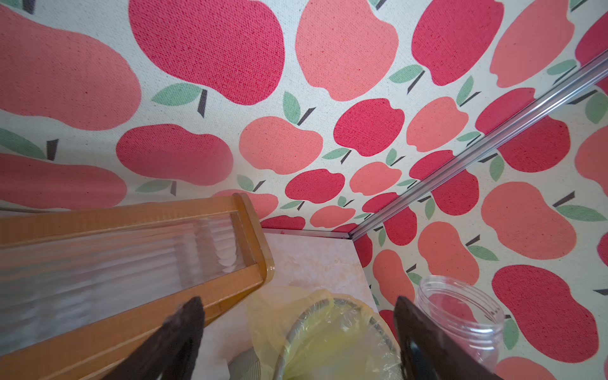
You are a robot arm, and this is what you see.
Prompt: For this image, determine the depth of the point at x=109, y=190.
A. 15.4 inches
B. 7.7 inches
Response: A

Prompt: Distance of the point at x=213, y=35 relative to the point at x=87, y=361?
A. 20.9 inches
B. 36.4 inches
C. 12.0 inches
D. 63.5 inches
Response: C

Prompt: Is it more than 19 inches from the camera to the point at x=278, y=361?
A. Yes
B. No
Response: B

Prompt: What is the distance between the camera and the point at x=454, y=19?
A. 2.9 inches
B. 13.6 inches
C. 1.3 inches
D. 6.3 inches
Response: B

